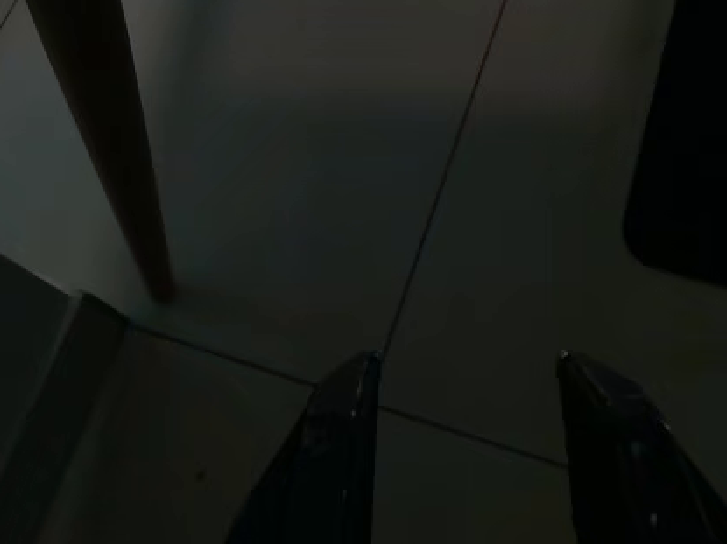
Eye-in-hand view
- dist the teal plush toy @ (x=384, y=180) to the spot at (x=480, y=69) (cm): not in frame
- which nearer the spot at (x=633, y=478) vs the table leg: spot at (x=633, y=478)
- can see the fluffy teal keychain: no
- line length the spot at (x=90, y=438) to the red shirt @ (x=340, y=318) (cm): no red shirt in view
